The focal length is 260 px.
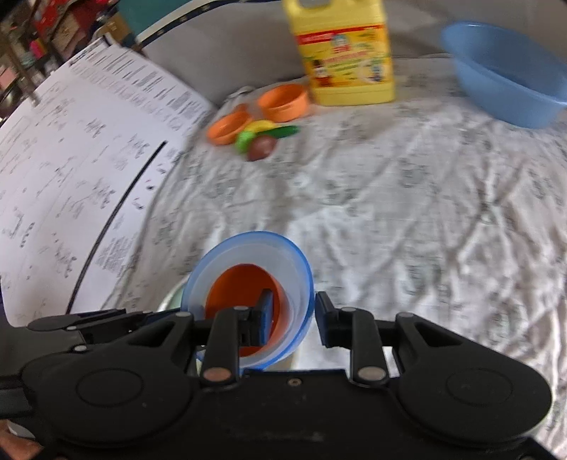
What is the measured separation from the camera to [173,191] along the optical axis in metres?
0.446

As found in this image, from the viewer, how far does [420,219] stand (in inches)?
10.45

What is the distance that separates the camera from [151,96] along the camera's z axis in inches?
20.93

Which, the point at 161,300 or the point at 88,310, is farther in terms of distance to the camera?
the point at 88,310

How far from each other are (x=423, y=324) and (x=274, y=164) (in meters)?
0.343

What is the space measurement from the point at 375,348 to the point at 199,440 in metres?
0.053

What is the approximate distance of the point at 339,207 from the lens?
1.002 feet

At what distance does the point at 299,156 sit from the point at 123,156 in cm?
38.2

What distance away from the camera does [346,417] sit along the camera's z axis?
0.043 meters

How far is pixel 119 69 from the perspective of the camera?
489 millimetres

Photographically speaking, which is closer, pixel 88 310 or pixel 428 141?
pixel 428 141

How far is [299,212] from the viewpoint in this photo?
31.7 cm

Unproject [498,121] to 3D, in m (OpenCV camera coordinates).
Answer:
(0.326, -0.178, 0.294)

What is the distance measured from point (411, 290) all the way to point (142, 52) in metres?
0.855

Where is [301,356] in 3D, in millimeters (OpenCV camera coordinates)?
(8, 115, 227)

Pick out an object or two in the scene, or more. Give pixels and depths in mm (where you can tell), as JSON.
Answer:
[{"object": "tablecloth", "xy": [408, 212], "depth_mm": 275}, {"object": "yellow jug", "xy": [346, 60], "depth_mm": 345}, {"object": "large basin", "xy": [507, 74]}, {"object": "small bowl", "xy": [248, 301]}]

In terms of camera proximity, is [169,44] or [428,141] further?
[169,44]

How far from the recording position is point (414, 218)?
269 millimetres
